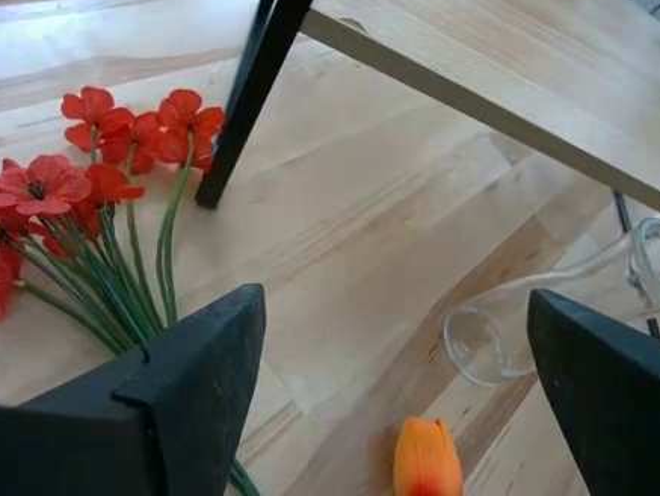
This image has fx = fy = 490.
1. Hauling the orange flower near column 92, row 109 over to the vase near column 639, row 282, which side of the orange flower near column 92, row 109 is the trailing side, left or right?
Left
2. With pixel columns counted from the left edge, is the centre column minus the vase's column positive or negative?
Negative
